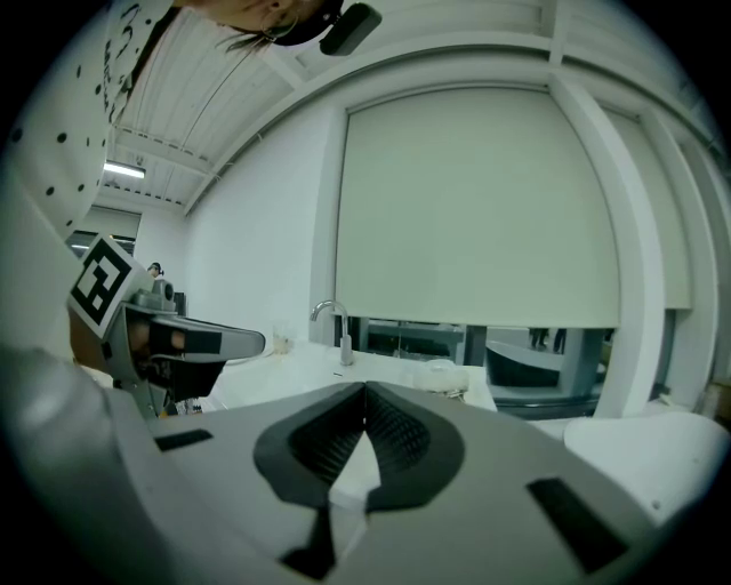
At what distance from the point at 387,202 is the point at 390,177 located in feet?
0.529

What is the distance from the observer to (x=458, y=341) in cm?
119.2

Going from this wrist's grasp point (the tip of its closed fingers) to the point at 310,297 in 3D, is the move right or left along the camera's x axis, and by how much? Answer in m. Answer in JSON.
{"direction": "left", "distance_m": 0.275}

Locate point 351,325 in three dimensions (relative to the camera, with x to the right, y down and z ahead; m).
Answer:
(-0.109, 0.208, 1.162)

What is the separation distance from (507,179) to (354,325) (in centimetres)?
123.4

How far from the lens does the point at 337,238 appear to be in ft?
3.213

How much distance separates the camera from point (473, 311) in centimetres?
67.6

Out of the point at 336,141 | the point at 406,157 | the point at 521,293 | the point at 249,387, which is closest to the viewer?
the point at 249,387

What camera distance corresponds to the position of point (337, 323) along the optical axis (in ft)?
3.361

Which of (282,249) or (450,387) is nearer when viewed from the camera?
(450,387)

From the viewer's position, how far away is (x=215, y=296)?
1354 mm

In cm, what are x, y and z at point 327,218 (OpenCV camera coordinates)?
(-22.4, -42.8, 90.7)

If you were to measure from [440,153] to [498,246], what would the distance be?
1.894 ft

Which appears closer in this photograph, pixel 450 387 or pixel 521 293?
pixel 450 387

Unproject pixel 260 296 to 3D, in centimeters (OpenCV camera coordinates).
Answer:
(-67.1, 1.1, 98.5)

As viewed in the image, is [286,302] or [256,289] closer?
[286,302]

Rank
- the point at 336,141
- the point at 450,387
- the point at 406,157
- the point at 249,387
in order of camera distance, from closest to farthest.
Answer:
the point at 450,387, the point at 249,387, the point at 406,157, the point at 336,141

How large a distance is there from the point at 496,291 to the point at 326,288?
0.834 m

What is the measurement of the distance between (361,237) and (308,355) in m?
0.662

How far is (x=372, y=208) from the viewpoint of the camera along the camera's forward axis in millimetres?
884

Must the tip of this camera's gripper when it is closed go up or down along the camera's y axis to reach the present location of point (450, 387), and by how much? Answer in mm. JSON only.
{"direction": "down", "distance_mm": 205}

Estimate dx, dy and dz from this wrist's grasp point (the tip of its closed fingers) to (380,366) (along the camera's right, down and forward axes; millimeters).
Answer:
(60, 221, 521)

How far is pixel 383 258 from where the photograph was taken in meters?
0.856

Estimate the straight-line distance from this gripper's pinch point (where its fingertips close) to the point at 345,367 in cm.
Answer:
58.8

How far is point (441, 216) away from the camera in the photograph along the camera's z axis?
2.405ft

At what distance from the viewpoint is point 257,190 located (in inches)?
43.29

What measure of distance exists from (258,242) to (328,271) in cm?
57.0
